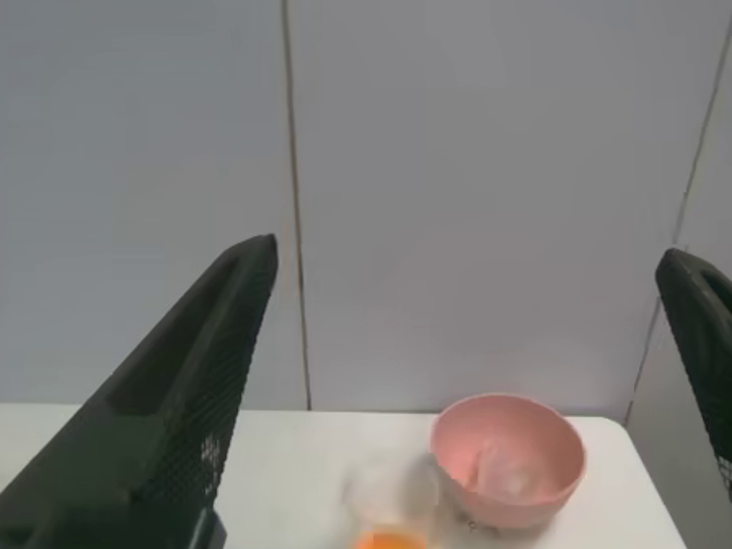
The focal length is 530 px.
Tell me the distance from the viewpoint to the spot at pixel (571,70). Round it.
48 centimetres
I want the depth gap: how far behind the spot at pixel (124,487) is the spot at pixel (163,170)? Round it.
48 centimetres
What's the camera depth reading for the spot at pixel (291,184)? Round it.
55 centimetres
